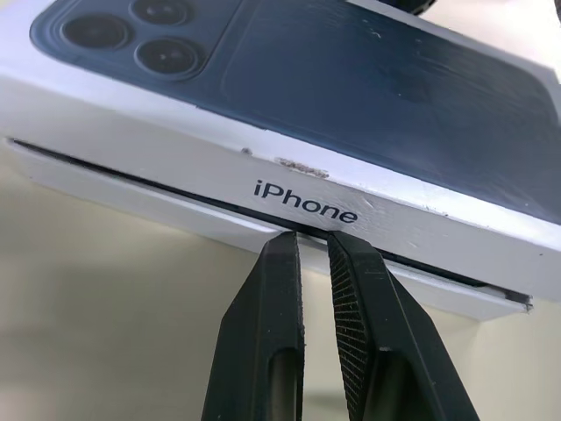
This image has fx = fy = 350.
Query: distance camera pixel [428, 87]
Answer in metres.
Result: around 0.114 m
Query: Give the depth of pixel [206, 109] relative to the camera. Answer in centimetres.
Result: around 8.4 cm
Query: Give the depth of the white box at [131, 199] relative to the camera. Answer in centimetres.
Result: around 10.6 cm
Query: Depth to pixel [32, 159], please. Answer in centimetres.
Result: around 9.9 cm
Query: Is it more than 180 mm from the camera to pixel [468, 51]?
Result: nope
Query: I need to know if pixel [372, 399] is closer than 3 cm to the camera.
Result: nope
